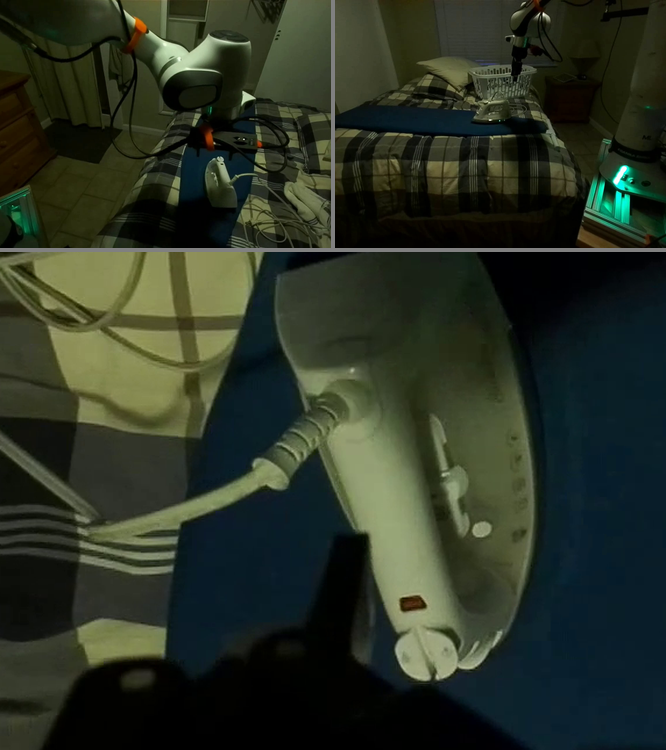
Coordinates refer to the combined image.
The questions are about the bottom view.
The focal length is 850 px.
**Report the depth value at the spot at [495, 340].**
38.7 centimetres.

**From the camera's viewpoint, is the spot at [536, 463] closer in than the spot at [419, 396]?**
No.

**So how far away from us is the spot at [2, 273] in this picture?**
47.5 centimetres.

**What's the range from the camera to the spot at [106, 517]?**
55.3 centimetres.

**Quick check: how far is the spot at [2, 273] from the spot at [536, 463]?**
30.0 centimetres.

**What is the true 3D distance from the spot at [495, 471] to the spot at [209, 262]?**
18.9 centimetres.

